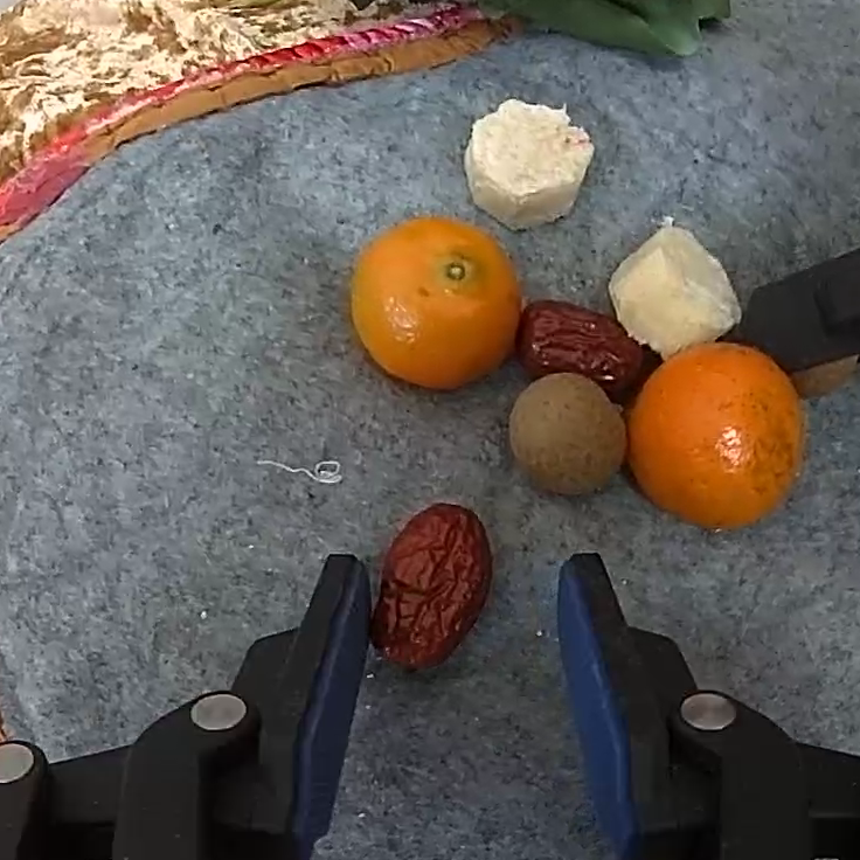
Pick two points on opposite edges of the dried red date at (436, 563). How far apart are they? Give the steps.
True span ≈ 3.0 cm
Opposite edges: (421, 669), (446, 503)
Span in pixels = sqrt((446 - 421)^2 + (669 - 503)^2) = 168 px
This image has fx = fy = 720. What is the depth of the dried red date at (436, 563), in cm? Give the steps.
Distance = focal length * true span / span in pixels = 720 * 3.0 / 168 = 12.9 cm
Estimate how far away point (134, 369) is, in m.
0.142
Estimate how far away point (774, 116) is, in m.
0.178
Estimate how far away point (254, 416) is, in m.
0.141
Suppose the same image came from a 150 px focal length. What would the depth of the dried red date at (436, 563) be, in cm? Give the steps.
Distance = focal length * true span / span in pixels = 150 * 3.0 / 168 = 2.7 cm
